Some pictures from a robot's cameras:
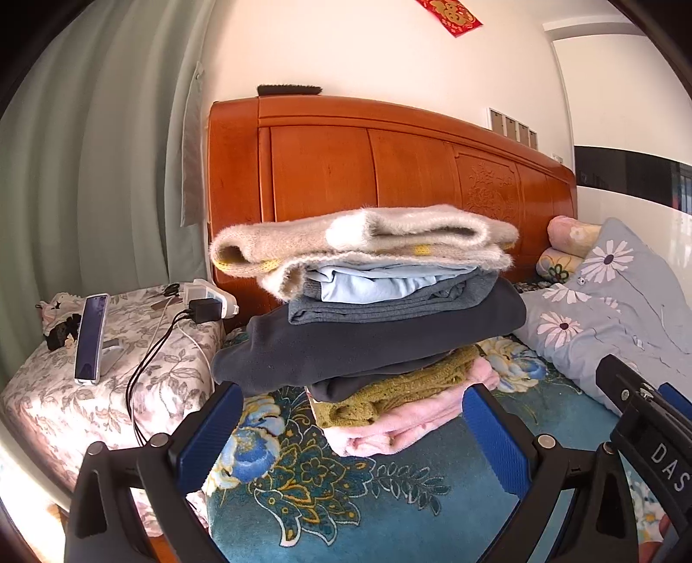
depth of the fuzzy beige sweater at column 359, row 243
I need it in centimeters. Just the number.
19.6
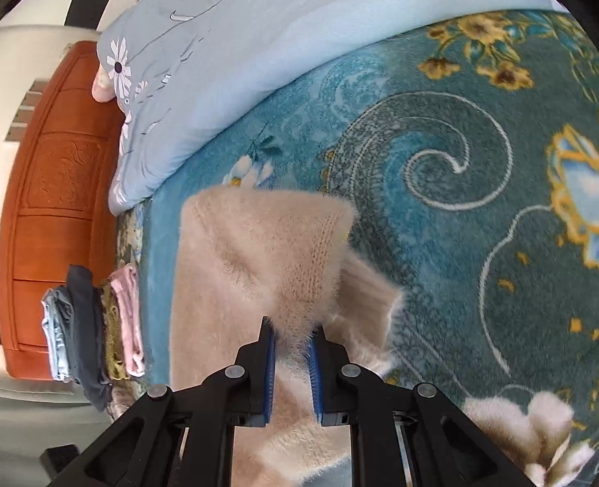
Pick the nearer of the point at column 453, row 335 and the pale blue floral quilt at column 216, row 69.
point at column 453, row 335
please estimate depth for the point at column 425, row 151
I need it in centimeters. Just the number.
14.3
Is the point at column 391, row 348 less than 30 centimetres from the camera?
yep
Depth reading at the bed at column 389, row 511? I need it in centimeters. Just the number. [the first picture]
21.8
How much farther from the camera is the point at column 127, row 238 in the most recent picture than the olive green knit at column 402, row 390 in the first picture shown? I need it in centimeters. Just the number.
38.2
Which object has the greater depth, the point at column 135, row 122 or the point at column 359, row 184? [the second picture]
point at column 135, row 122
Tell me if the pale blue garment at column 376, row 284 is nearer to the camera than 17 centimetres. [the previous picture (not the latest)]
nope
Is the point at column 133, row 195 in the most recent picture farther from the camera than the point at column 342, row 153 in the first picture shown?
nope
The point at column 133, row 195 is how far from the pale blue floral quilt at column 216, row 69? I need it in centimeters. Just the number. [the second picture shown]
38.7
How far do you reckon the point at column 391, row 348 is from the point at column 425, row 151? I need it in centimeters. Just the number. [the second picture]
13.1
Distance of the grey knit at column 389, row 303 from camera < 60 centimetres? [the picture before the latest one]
yep
